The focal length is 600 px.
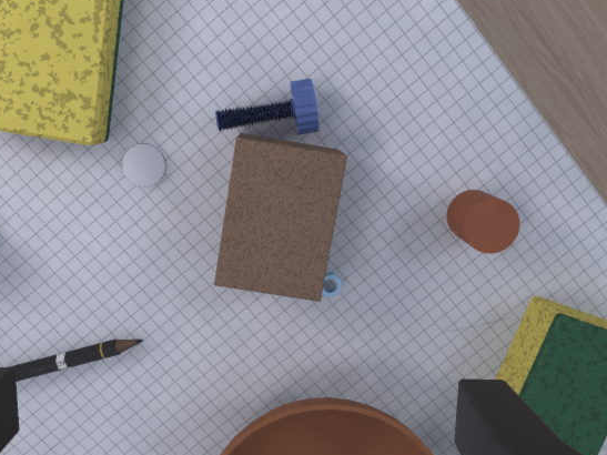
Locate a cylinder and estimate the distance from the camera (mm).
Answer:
[483, 221], 323 mm

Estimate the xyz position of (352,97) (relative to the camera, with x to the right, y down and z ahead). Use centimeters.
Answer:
(2.8, -7.4, 33.8)

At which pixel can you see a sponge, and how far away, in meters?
[43,41], 0.299 meters

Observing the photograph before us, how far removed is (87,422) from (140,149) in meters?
0.17

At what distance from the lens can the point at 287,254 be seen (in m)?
0.31

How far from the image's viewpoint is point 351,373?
1.223 ft

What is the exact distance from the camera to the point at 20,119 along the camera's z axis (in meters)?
0.31

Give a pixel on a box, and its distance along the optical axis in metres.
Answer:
(280, 216), 0.305 metres

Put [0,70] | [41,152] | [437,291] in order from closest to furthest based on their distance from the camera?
[0,70]
[41,152]
[437,291]

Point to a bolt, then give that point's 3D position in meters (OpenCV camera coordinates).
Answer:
[294, 108], at (-0.005, -0.064, 0.317)

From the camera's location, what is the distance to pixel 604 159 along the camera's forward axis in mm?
1270

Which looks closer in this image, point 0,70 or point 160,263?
point 0,70

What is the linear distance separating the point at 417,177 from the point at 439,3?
0.10 meters

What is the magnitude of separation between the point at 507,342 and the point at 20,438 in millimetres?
308

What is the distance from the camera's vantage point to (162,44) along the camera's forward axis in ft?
1.07

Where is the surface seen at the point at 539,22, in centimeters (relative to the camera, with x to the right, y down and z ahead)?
(47.5, -41.1, 120.5)

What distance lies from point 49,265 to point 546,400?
11.64 inches

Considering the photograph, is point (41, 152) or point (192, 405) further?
point (192, 405)

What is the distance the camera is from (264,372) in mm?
370

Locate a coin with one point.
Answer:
(143, 164)

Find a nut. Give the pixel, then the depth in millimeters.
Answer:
(335, 287), 356 millimeters

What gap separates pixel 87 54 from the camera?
0.30 metres

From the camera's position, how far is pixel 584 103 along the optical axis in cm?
124.4
